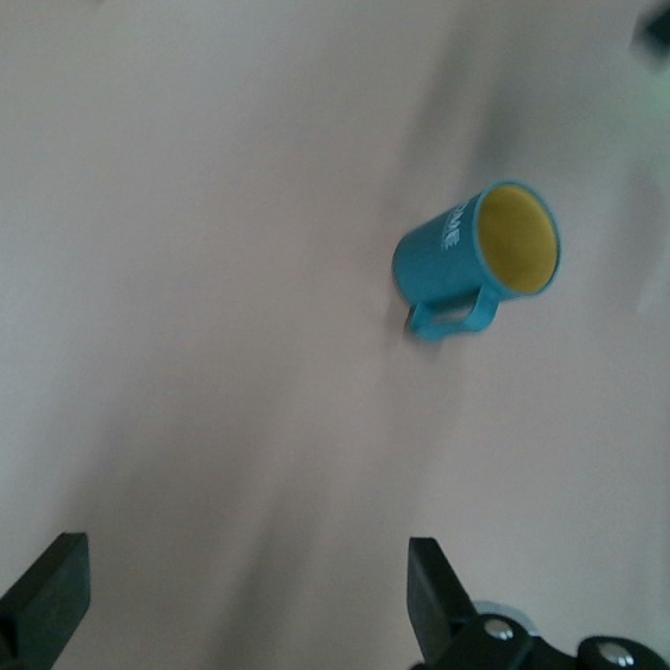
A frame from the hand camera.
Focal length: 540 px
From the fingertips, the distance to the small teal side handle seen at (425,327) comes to 27.4 centimetres.
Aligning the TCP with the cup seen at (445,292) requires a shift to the right.
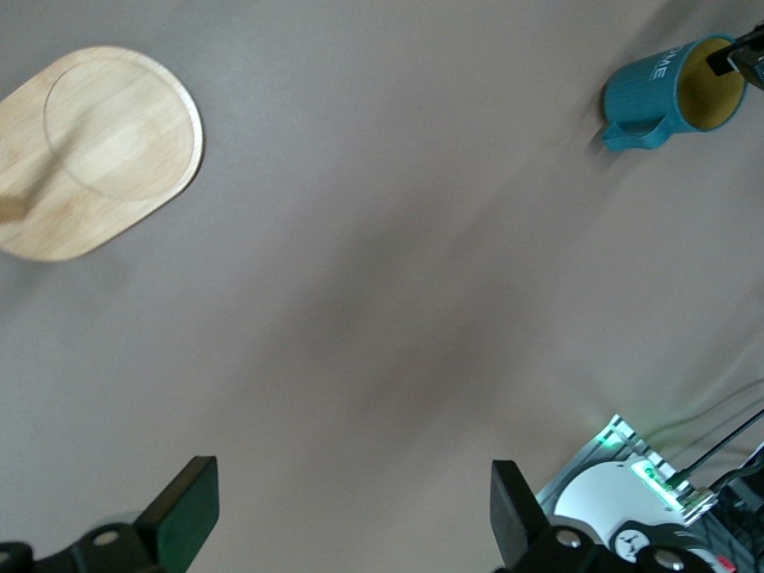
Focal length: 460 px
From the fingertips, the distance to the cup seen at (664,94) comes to 44.3 centimetres.
